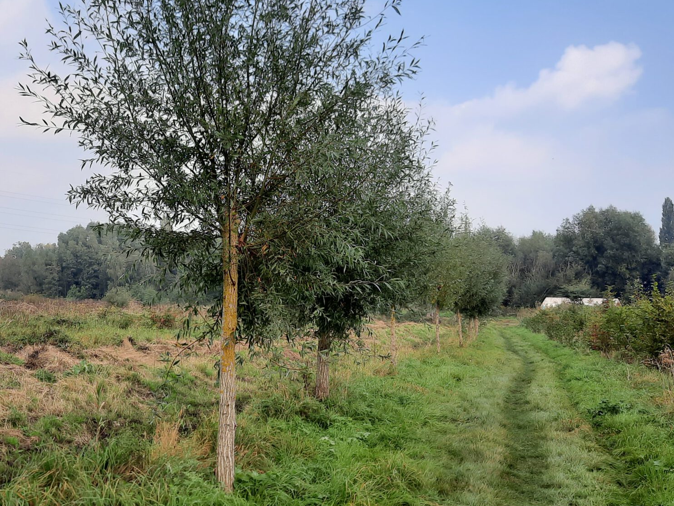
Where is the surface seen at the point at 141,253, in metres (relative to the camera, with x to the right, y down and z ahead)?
(-2.95, -0.01, 7.32)

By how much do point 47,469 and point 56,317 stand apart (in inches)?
793

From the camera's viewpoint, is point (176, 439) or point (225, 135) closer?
point (225, 135)

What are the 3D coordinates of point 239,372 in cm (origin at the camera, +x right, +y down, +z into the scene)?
(-332, 390, 1687)

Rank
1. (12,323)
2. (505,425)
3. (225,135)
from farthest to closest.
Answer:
(12,323)
(505,425)
(225,135)

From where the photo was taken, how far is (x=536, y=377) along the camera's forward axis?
21.1 m

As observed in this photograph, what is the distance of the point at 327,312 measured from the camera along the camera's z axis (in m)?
12.1

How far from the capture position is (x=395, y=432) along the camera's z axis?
11.4 meters

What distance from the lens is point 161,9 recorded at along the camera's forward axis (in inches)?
261

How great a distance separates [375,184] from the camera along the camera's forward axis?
10.4m

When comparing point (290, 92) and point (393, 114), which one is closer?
point (290, 92)

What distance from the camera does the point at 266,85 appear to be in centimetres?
681

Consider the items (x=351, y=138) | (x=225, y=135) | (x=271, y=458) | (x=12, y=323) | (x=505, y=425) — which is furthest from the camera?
(x=12, y=323)

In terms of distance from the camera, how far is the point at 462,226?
103ft

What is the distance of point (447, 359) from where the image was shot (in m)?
24.7

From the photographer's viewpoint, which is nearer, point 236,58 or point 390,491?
point 236,58

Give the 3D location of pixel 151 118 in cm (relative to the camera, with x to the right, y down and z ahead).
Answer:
(-262, -189, 684)

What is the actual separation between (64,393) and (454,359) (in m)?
18.0

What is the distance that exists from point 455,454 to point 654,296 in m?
13.5

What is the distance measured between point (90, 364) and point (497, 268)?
2949cm

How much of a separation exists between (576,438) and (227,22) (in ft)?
34.6

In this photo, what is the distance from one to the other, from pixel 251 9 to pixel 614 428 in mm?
11226

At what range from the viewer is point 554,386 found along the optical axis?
61.3ft
